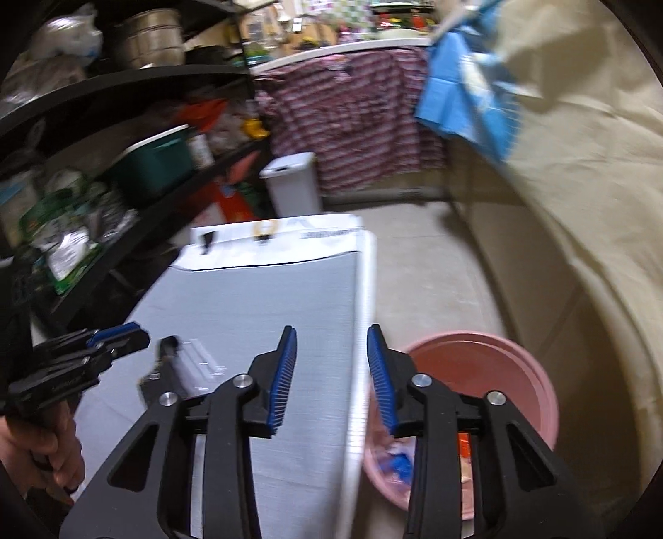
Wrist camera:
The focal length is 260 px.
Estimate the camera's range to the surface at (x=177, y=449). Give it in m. 0.048
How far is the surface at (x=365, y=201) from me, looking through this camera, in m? 1.277
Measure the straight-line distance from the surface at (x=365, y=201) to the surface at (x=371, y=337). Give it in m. 1.242
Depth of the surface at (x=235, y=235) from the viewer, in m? 0.541
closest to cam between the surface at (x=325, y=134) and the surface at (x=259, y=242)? surface at (x=259, y=242)
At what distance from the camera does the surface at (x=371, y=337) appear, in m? 0.109
